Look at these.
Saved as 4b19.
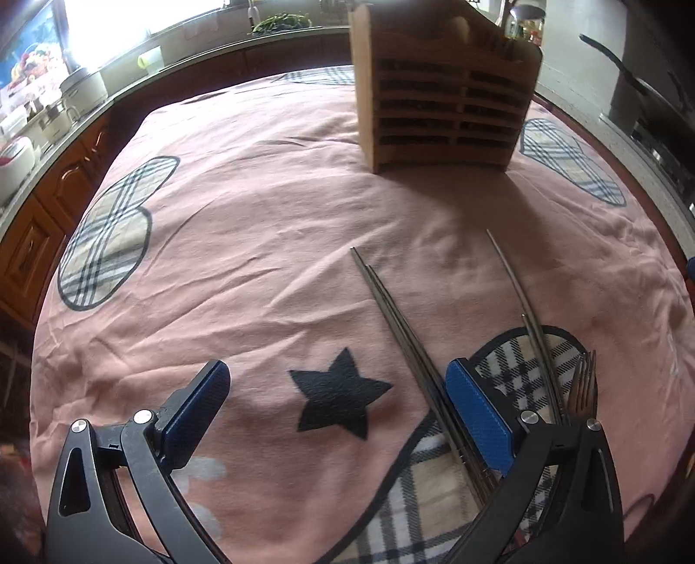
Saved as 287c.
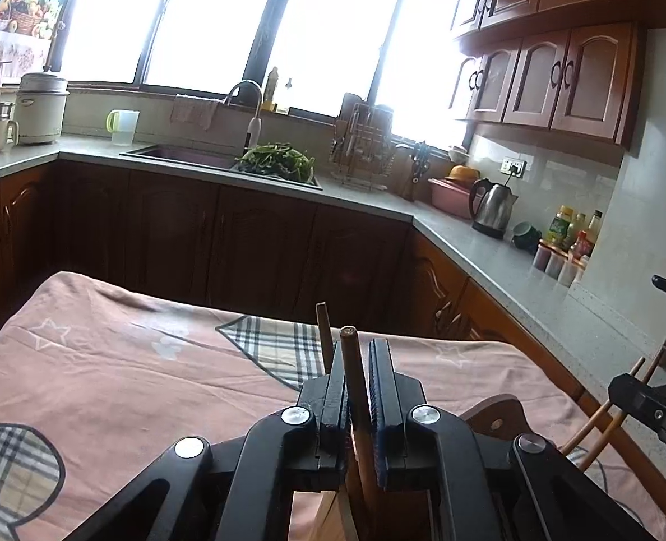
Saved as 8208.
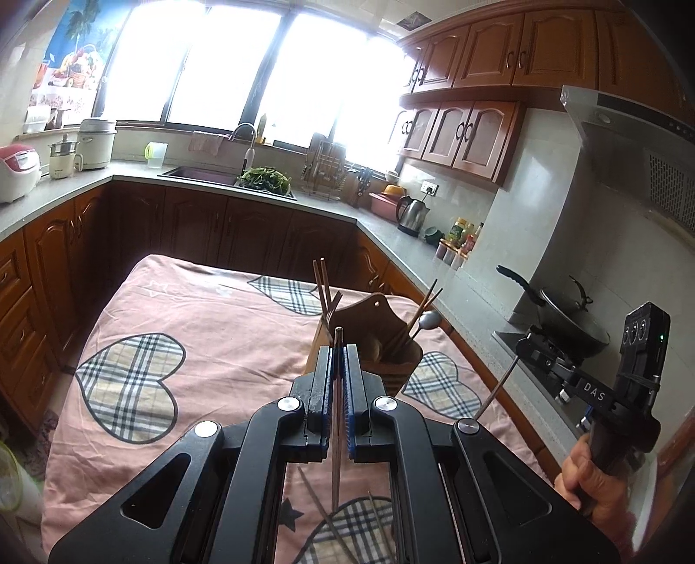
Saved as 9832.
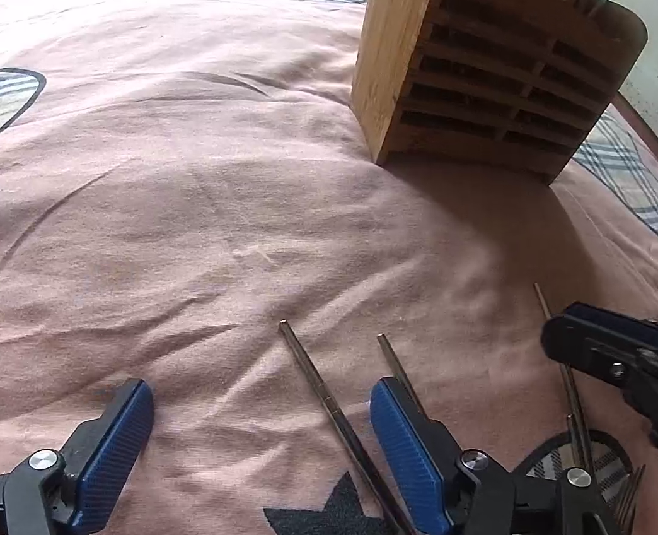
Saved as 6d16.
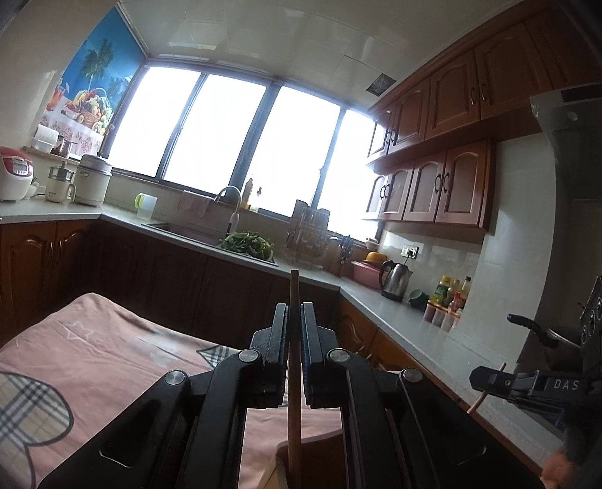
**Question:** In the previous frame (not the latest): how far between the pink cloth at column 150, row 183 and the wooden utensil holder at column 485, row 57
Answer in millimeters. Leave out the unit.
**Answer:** 161

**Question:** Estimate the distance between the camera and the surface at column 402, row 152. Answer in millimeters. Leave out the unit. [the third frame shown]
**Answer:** 1618

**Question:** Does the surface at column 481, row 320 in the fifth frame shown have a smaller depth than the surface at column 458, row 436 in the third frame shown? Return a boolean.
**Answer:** false

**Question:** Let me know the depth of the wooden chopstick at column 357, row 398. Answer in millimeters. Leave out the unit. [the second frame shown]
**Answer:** 96

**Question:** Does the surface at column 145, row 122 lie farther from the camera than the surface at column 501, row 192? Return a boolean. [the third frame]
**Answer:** true

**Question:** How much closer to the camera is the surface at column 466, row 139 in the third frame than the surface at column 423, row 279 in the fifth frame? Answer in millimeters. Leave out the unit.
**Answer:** 318

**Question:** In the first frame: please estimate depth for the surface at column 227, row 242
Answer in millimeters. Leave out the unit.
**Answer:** 168

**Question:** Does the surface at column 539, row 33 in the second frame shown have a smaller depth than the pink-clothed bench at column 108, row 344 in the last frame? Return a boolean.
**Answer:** false

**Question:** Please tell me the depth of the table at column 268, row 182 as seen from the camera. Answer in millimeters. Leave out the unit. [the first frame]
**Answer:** 199

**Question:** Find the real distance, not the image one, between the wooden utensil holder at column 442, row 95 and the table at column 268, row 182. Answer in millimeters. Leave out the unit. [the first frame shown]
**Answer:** 151

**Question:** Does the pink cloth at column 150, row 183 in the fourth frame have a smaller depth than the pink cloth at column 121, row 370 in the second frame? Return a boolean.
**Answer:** true

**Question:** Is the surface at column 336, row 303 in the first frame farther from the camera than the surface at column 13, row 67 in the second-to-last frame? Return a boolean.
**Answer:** false

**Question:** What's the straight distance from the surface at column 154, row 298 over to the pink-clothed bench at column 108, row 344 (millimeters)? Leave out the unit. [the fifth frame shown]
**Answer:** 966

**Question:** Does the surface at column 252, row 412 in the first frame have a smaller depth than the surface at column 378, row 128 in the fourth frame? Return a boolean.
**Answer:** true

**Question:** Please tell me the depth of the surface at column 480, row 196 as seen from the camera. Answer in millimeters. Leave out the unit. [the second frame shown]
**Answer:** 1382

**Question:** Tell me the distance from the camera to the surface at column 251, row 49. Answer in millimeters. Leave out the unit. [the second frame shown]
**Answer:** 1563

